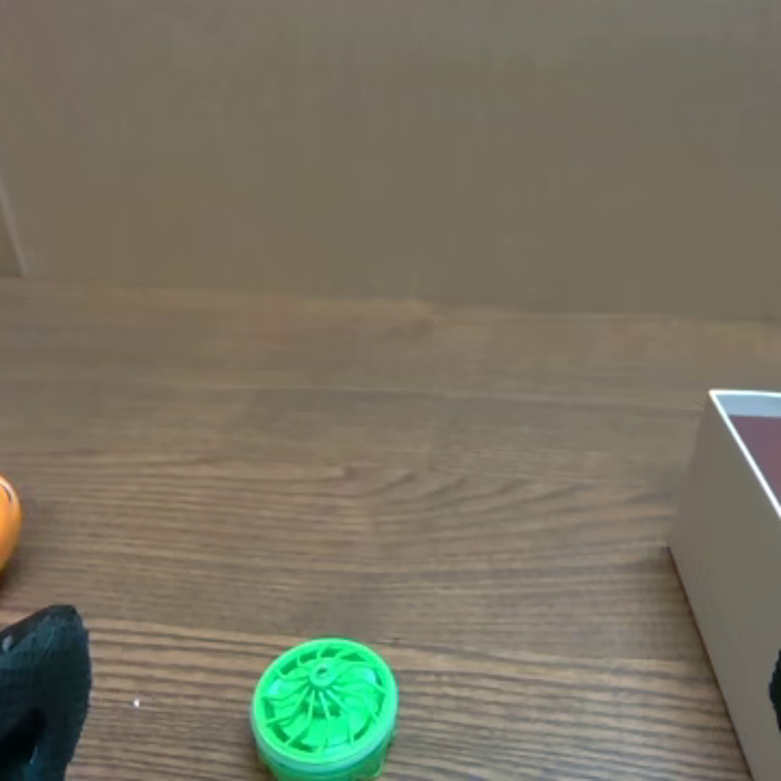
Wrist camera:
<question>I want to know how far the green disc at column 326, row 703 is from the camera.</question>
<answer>Roughly 242 mm</answer>
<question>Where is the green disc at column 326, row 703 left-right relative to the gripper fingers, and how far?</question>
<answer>38 mm left</answer>
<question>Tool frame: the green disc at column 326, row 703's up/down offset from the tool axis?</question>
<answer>131 mm down</answer>
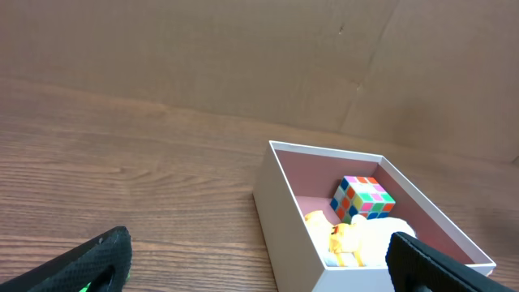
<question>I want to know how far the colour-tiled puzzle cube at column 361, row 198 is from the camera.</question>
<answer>Roughly 345 mm</answer>
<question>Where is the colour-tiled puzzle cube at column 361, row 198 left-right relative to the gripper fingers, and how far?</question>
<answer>131 mm right</answer>
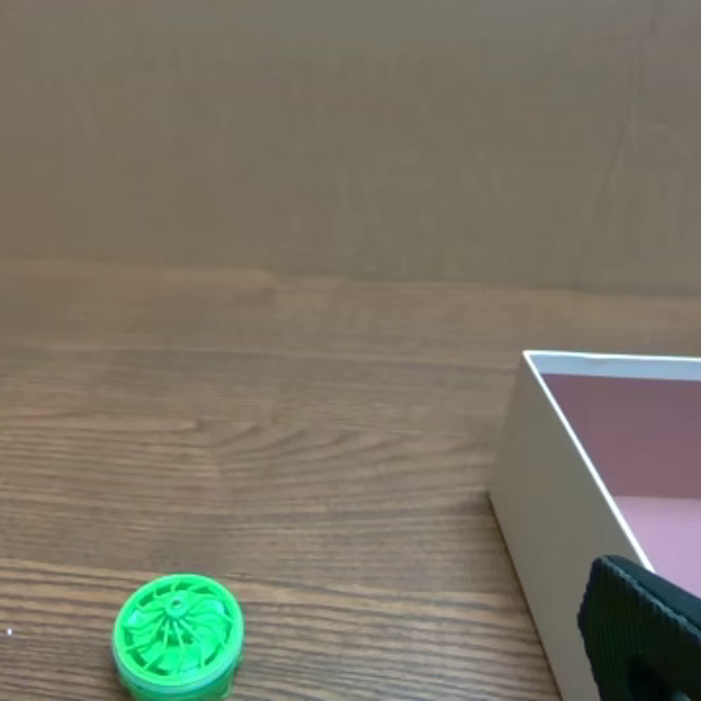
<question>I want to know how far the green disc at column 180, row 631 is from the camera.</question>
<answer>Roughly 243 mm</answer>
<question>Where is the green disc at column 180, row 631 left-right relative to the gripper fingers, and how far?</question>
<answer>38 mm left</answer>
